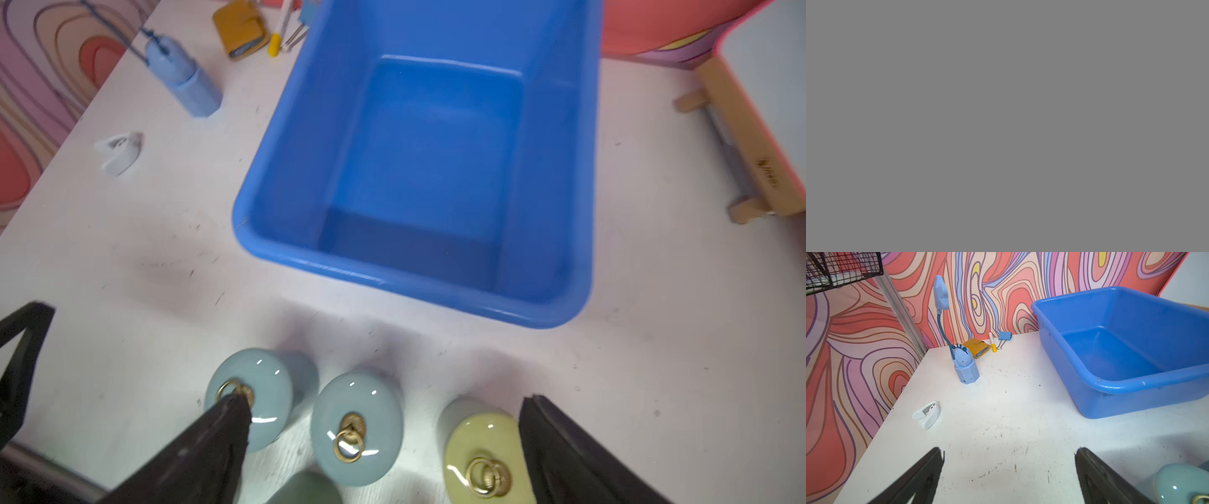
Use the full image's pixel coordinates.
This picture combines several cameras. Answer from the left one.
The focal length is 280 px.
From point 205,459 to the blue-grey canister near 270,383 it is 18cm.
The depth at point 181,114 is 47cm.
As the crow flies, point 119,78 to point 429,298 is 67cm.
Seen from the camera, point 429,298 lies at a depth of 23cm.
Of point 201,193 and the blue-grey canister near 270,383, the more remote from the camera is point 201,193.
Measured point to point, point 226,75 and point 201,193 are 21cm apart.
